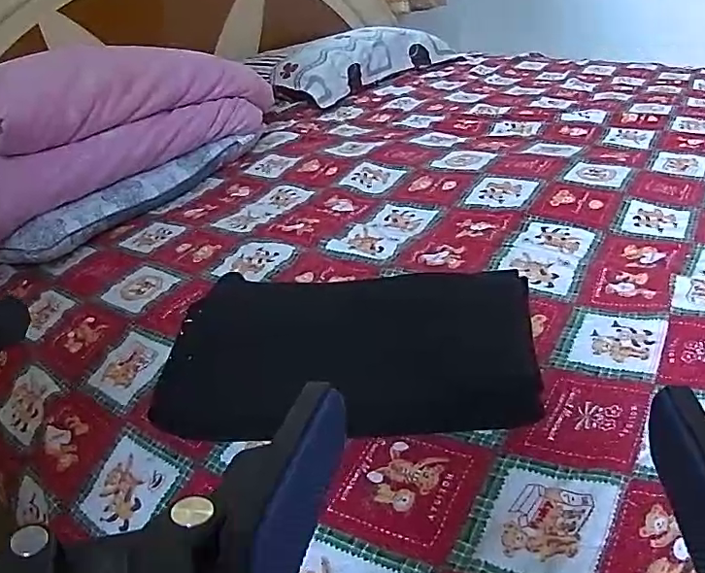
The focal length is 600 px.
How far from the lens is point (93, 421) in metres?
0.485

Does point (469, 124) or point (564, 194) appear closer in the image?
point (564, 194)

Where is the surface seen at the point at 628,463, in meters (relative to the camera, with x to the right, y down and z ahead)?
(0.172, 0.119, 0.344)

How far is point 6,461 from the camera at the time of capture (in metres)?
0.470

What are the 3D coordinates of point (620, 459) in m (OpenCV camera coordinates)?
(0.168, 0.116, 0.349)

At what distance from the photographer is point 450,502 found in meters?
0.352

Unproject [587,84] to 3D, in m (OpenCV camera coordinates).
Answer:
(0.505, -0.445, 1.187)

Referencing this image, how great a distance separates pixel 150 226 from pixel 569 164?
0.590 m

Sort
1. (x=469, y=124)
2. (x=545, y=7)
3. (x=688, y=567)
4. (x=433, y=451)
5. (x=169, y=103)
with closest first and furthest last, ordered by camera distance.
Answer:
(x=688, y=567), (x=433, y=451), (x=169, y=103), (x=469, y=124), (x=545, y=7)

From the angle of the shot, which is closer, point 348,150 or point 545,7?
point 348,150

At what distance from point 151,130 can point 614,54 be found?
2.032 metres

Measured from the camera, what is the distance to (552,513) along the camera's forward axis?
1.078 ft

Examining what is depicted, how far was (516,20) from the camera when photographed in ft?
7.663

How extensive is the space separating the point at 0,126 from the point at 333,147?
0.538m

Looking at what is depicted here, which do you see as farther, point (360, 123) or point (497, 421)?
point (360, 123)

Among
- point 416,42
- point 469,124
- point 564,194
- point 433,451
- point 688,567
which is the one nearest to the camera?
point 688,567

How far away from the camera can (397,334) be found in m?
0.437

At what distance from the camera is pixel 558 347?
0.460m

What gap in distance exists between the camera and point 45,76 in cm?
73.4

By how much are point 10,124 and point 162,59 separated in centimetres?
29.2

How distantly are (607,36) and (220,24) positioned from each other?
1.627 m

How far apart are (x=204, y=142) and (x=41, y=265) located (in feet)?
1.103

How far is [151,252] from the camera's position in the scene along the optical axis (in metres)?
0.724
